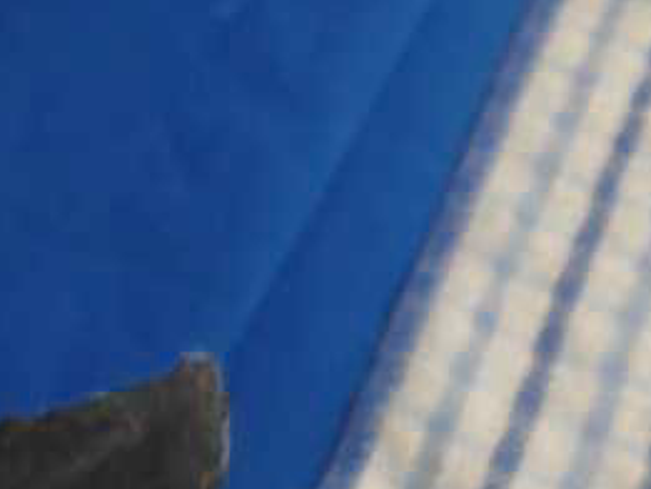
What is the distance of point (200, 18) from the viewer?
1.068 ft

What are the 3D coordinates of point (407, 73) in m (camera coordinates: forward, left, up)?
(0.313, -0.016, 0.033)

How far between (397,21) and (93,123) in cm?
6.3

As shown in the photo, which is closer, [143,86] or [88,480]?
[88,480]

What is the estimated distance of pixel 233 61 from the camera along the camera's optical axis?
31.8 cm

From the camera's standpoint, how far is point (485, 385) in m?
0.268

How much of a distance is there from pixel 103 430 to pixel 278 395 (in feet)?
0.487

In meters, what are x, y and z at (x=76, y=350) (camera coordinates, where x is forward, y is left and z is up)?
(0.278, 0.043, -0.018)

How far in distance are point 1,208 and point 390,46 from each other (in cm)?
8.1

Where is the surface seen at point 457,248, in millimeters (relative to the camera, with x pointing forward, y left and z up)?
(286, -24, -1)

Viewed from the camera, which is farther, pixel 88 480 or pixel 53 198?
pixel 53 198

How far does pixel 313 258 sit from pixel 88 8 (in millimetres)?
80

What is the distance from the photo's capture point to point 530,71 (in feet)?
1.021

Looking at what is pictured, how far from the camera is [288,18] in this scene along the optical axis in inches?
12.73

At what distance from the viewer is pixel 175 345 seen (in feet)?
0.908

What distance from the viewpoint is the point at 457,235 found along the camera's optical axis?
0.288 metres

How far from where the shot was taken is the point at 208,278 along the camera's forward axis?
286mm

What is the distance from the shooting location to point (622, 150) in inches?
11.72

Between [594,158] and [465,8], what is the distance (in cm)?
4.6

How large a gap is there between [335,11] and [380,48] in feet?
0.045
